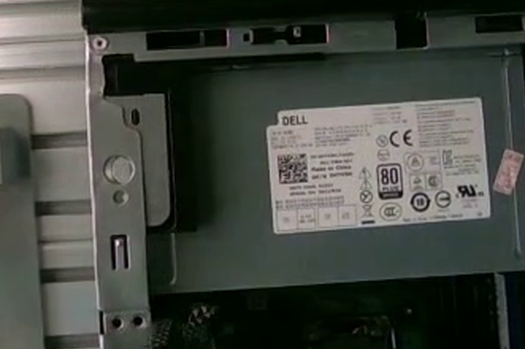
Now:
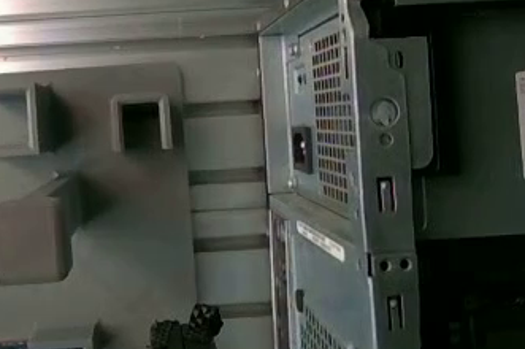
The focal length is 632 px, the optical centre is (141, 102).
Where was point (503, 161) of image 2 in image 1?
[253, 214]
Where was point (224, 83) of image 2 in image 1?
[73, 114]
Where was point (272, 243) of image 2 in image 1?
hidden
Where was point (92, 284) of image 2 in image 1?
out of view
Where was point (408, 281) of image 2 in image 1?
[141, 338]
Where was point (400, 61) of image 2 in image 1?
[136, 118]
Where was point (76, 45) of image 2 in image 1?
out of view
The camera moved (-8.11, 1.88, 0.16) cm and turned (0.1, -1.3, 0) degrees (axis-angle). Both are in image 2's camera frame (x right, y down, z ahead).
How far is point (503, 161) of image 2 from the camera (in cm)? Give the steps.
Match in image 1: (253, 214)
Lens distortion: small
Corrected for the turn = (253, 214) rotated by (-0.1, 1.3, 0) degrees = (268, 216)
Disparity in x = 268 - 503 = -235 px
Pixels from centre = 268 - 141 = 127 px
Depth = (focal length * move right - pixels from centre * move ahead) / disparity = (632 * (-8.11) - 127 * 0.16) / (-235) = (-5125.52 - 20.32) / (-235) = -5145.84 / (-235) = 21.9 cm
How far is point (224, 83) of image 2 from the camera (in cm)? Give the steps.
Match in image 1: (73, 114)
Lens distortion: small
Corrected for the turn = (73, 114) rotated by (-0.1, 1.3, 0) degrees = (87, 115)
Disparity in x = 87 - 224 = -137 px
Pixels from centre = 87 - 141 = -54 px
Depth = (focal length * move right - pixels from centre * move ahead) / disparity = (632 * (-8.11) - (-54) * 0.16) / (-137) = (-5125.52 - (-8.64)) / (-137) = -5116.88 / (-137) = 37.3 cm
